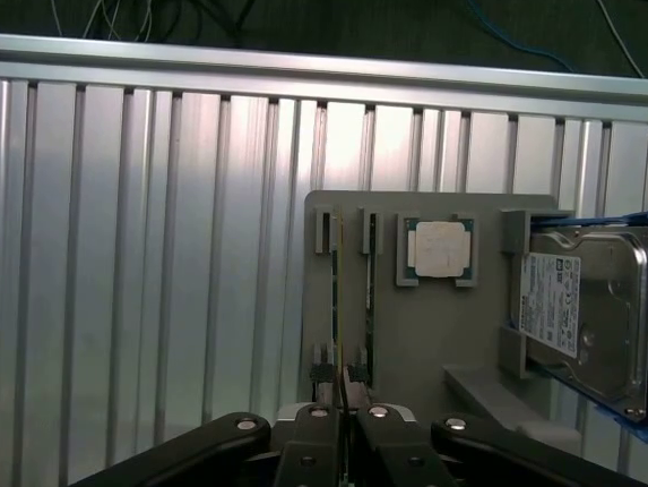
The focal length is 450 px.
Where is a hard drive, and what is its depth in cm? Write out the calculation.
Pixel: (595, 315)
Endpoints: (592, 225), (592, 399)
Size in pixels = 399 − 225 = 174 px
True size ≈ 10.0 cm
Distance from the camera = focal length × true size ÷ size in pixels = 450 × 10.0 ÷ 174 = 25.9 cm
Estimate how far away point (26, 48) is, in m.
0.356
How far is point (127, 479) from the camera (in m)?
0.080
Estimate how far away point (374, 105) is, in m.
0.365
